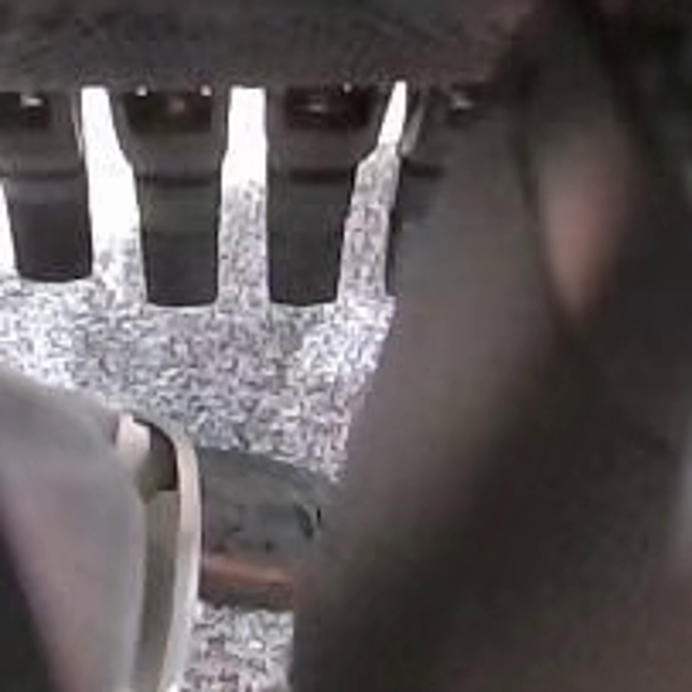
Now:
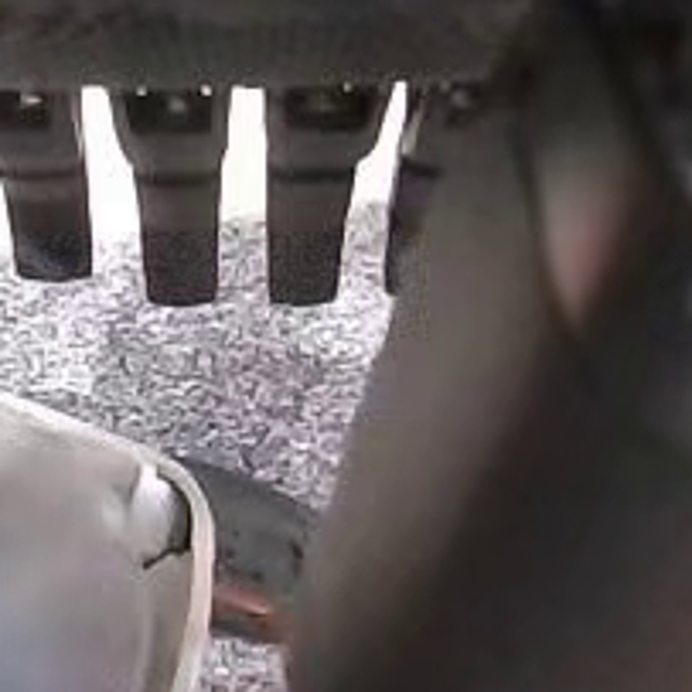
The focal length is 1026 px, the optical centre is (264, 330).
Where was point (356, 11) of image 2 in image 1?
on the gripper
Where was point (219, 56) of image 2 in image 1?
on the gripper
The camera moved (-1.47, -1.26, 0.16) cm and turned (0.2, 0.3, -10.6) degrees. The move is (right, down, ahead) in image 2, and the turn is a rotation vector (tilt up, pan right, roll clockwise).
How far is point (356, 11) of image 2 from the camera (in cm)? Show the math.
Same point in image 1: it moves with the camera, so can't triangulate
Depth: about 6.5 cm
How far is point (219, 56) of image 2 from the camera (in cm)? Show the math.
Same point in image 1: it moves with the camera, so can't triangulate
Depth: about 7.2 cm
